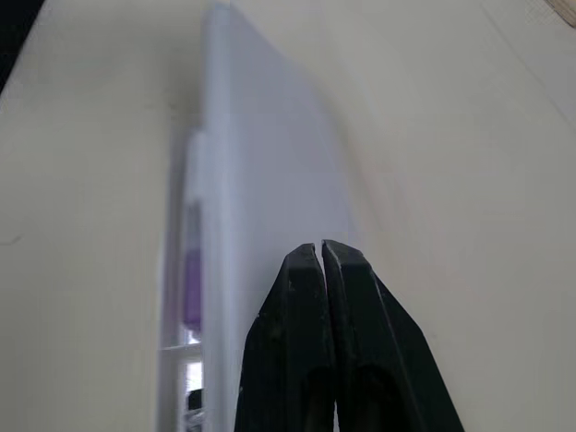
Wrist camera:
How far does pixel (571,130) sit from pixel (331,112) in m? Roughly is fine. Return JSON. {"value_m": 0.18}
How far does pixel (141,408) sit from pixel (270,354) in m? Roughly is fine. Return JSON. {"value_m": 0.12}
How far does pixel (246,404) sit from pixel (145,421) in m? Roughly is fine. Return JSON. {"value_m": 0.12}
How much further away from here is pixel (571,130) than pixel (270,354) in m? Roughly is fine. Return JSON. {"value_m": 0.20}
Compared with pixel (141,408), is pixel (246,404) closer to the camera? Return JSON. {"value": true}
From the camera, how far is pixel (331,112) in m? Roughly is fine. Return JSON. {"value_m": 0.25}
